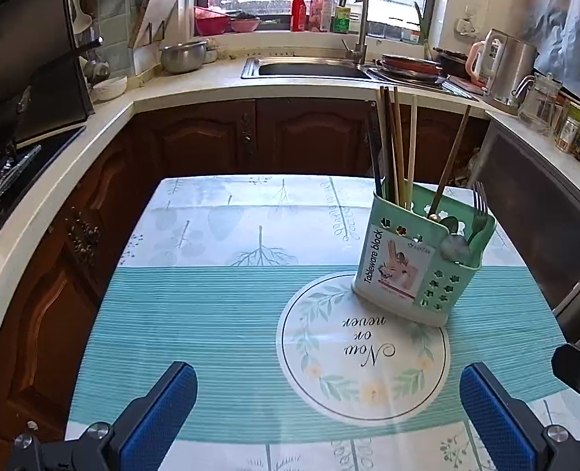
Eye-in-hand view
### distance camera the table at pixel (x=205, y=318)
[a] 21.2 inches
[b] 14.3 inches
b

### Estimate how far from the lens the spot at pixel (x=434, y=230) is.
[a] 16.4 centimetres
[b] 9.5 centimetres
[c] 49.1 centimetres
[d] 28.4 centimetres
d

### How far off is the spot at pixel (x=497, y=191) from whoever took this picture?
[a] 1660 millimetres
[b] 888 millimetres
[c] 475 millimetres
b

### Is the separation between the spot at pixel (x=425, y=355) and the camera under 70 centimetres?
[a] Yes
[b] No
a

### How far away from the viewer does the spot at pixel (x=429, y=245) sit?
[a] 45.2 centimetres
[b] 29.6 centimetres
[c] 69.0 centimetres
b

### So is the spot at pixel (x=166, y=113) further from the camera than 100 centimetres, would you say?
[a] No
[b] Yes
a

